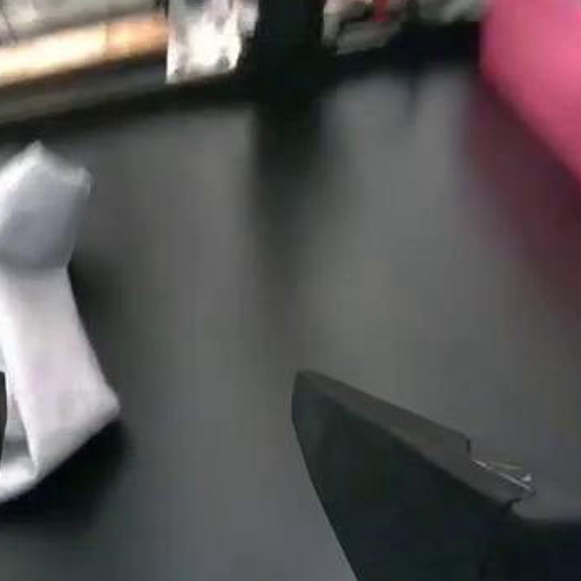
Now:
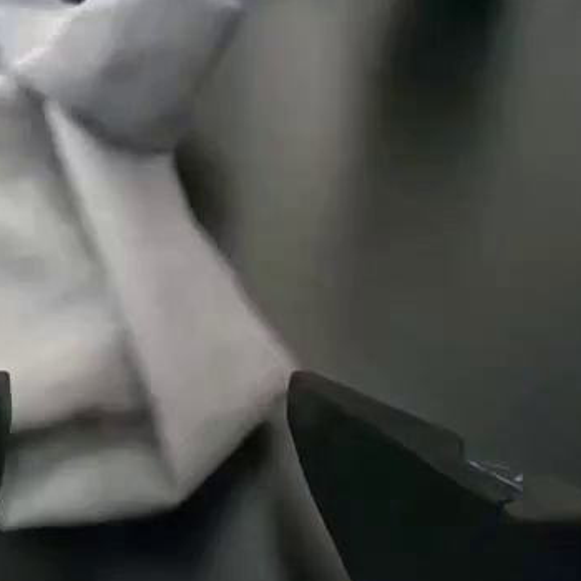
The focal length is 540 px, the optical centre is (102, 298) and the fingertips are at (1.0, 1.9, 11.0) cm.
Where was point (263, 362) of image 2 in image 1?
[94, 399]
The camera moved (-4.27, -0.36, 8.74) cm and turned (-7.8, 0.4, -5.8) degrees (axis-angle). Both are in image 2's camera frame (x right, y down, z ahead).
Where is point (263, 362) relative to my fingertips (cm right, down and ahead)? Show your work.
Same point in image 1: (94, 399)
Lens distortion: small
Without the rotation = (94, 399) rotated by (7.8, -0.4, 5.8) degrees = (84, 323)
Shift in x = 84 - 263 = -179 px
Pixels from centre = 84 - 102 = -18 px
Depth = (focal length * move right - pixels from centre * move ahead) / shift = (540 * (-4.27) - (-18) * 8.74) / (-179) = (-2305.8 - (-157.32)) / (-179) = -2148.48 / (-179) = 12.0 cm
Right of the camera = (x - centre x) * depth / focal length = (263 - 102) * 12.0 / 540 = 3.6 cm
Down from the camera = (y - centre y) * depth / focal length = (362 - 298) * 12.0 / 540 = 1.4 cm
Offset = (right, down, depth) - fingertips = (3.6, 1.4, 12.0) - (1.0, 1.9, 11.0) = (2.6, -0.5, 1.0) cm
Between the fingers? maybe
